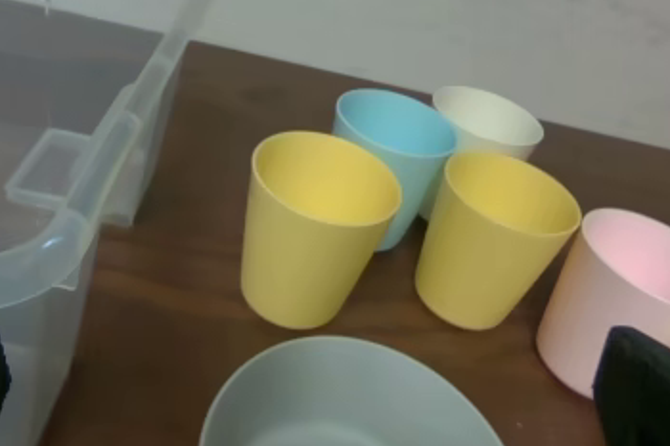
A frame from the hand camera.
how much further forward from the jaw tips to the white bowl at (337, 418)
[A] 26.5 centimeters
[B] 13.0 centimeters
B

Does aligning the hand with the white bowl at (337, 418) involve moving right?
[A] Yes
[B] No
A

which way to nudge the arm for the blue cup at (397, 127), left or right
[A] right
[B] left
A

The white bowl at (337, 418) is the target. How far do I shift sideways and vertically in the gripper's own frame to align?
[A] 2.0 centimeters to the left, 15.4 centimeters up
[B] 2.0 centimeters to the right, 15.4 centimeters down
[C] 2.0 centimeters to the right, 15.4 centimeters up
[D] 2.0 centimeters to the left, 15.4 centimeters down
B

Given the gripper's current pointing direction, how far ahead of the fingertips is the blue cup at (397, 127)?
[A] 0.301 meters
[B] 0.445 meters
A

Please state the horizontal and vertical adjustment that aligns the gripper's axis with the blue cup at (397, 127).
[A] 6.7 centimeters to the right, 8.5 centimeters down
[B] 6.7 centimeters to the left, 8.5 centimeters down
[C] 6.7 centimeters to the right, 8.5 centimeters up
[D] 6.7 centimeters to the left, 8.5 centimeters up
A

